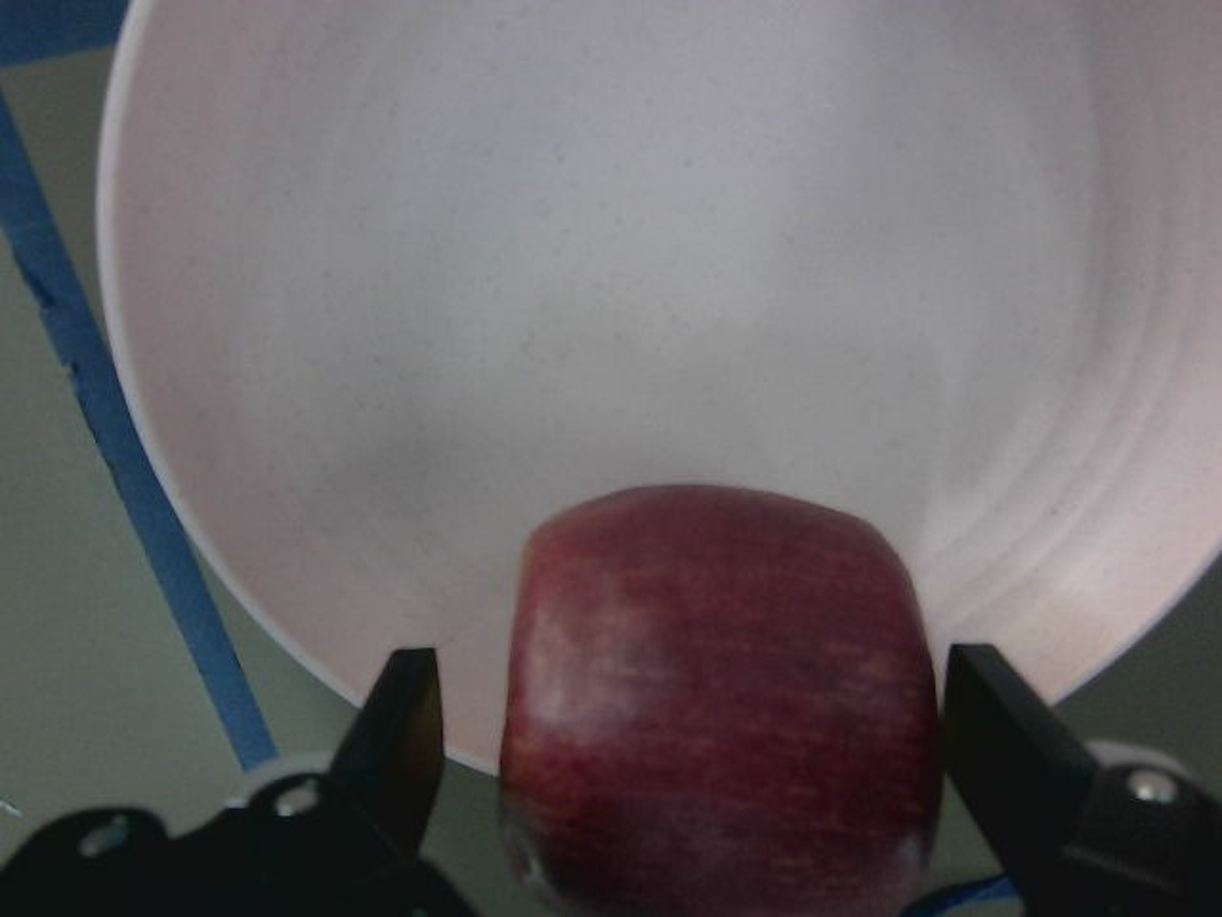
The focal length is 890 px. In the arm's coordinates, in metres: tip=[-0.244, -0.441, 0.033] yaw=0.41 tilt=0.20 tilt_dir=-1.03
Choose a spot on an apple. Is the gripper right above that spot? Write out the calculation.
Apple: at (718, 746)
Going straight down, the gripper lands at: (690, 672)
Gap right in the picture: about 0.000 m
Gap up in the picture: about 0.016 m, after correcting for the viewing angle (in raw pixels, the point is below the landing spot)
Picture right, in the arm's axes = (cos(yaw), sin(yaw)) = (cos(0.41), sin(0.41)) = (0.917, 0.399)
Picture up, in the arm's axes = (-sin(yaw), cos(yaw)) = (-0.399, 0.917)
Move = gap right * picture right + gap up * picture up = 0.000 * (0.917, 0.399) + 0.016 * (-0.399, 0.917) = (-0.006, 0.015) m
Target = tip + move = (-0.244, -0.441) + (-0.006, 0.015) = (-0.250, -0.426) m
Distance to move = sqrt((-0.006)^2 + 0.015^2) = 0.016 m
Lined up (within 0.02 m)? 0.016 < 0.02, so yes
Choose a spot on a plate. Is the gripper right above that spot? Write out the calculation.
Plate: at (461, 272)
Going straight down, the gripper lands at: (690, 672)
Gap right in the picture: about -0.039 m
Gap up in the picture: about 0.066 m
Picture right, in the arm's axes = (cos(yaw), sin(yaw)) = (cos(0.41), sin(0.41)) = (0.917, 0.399)
Picture up, in the arm's axes = (-sin(yaw), cos(yaw)) = (-0.399, 0.917)
Move = gap right * picture right + gap up * picture up = -0.039 * (0.917, 0.399) + 0.066 * (-0.399, 0.917) = (-0.062, 0.045) m
Target = tip + move = (-0.244, -0.441) + (-0.062, 0.045) = (-0.306, -0.396) m
Distance to move = sqrt((-0.062)^2 + 0.045^2) = 0.077 m
Lined up (within 0.02 m)? 0.077 >= 0.02, so no
